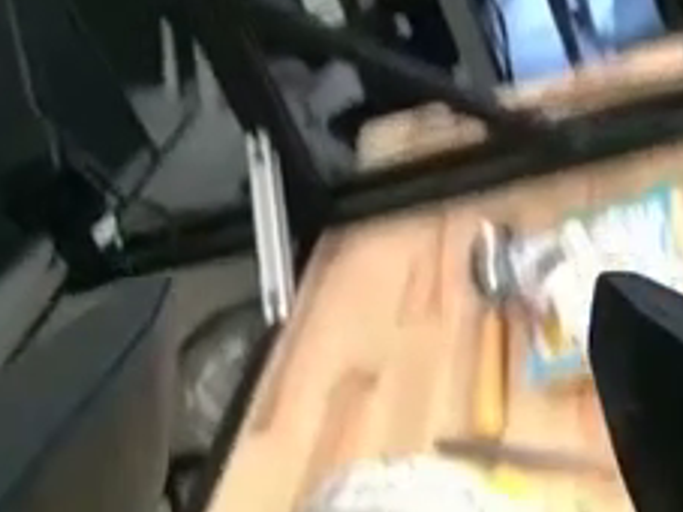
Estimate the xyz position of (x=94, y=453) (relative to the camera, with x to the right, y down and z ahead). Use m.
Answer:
(-0.020, 0.016, 0.080)

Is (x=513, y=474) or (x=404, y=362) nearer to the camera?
(x=513, y=474)

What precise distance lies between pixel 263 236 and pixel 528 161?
22.2 centimetres

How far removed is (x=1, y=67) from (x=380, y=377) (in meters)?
0.502

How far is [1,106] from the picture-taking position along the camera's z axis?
2.977 feet

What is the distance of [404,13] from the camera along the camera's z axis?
6.697 feet

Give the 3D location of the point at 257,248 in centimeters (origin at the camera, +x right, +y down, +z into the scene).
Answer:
(-7.1, -0.7, 81.6)

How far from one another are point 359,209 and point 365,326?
0.515 feet

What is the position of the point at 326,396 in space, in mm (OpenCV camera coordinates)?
(-11, 92, 669)

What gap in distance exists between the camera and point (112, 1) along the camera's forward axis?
388.1 centimetres

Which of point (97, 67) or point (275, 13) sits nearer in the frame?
point (275, 13)

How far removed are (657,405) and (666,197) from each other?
626mm

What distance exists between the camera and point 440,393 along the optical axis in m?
0.623

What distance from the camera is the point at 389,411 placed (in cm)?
63.0

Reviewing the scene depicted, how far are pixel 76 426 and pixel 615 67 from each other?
86.7 cm

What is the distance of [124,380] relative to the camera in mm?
86

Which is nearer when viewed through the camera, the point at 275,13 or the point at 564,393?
the point at 564,393

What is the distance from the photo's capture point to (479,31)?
2.059m

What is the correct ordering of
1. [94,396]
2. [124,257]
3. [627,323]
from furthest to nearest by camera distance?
[124,257] → [627,323] → [94,396]

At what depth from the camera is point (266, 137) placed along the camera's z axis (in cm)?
81.3

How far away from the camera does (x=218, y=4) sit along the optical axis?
0.741m

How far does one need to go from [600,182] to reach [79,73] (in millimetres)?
3230

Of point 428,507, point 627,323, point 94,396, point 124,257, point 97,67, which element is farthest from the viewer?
point 97,67
